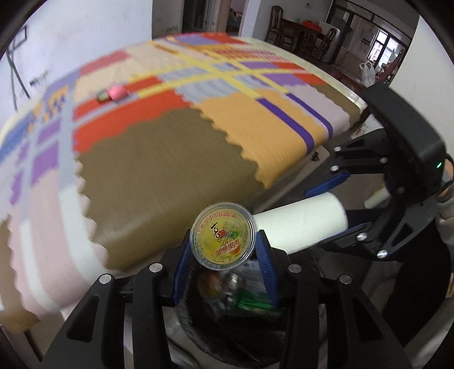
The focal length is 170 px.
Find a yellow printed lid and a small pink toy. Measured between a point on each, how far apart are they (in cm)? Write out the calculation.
Yellow printed lid: at (222, 235), depth ≈ 11.1 cm
Small pink toy: at (116, 92), depth ≈ 20.4 cm
Difference across the image ≈ 25.4 cm
Depth difference = 20.4 - 11.1 = 9.3 cm
Straight-line distance = √(difference across the image² + depth difference²) = √(25.4² + 9.3²) = 27.0 cm
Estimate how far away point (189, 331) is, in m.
0.176
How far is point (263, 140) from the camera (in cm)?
20.9
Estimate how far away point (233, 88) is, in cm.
27.3
